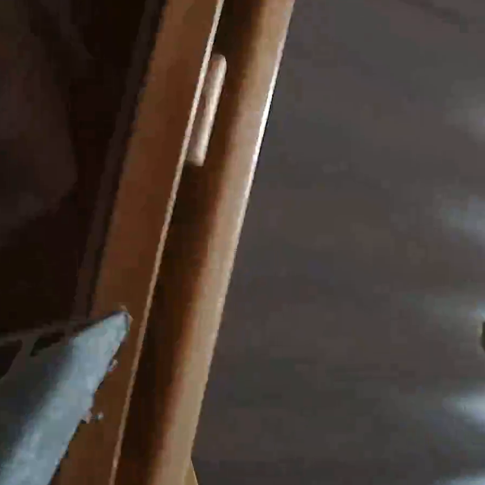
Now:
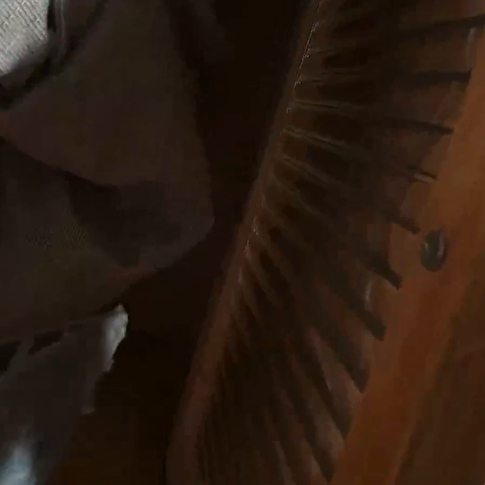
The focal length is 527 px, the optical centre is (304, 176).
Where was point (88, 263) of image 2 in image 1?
out of view
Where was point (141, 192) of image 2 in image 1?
[8, 146]
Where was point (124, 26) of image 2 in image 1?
out of view
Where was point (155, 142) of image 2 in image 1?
[17, 102]
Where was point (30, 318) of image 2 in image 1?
out of view
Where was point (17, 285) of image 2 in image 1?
out of view
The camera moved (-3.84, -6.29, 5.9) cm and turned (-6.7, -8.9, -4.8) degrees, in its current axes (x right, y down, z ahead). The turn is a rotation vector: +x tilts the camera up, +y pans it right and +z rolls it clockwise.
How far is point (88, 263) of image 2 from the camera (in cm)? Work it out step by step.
Same point in image 1: out of view, so can't triangulate
Depth ≈ 21.9 cm
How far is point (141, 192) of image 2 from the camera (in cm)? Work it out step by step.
Same point in image 1: (8, 146)
Lens distortion: too large to triangulate
Depth ≈ 21.1 cm
